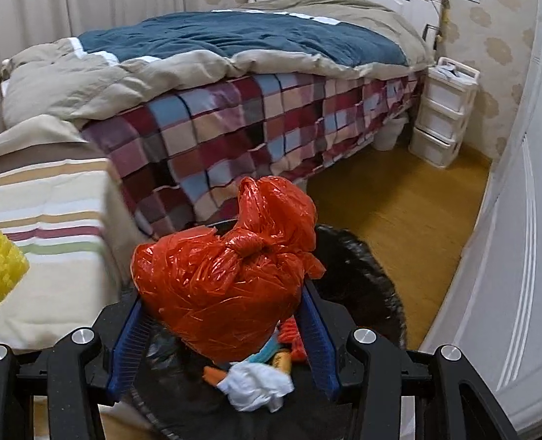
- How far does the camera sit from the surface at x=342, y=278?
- 34.9 cm
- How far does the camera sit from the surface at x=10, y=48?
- 111.0 cm
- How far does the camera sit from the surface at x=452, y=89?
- 129.5 cm
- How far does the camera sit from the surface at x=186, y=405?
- 24.2 cm
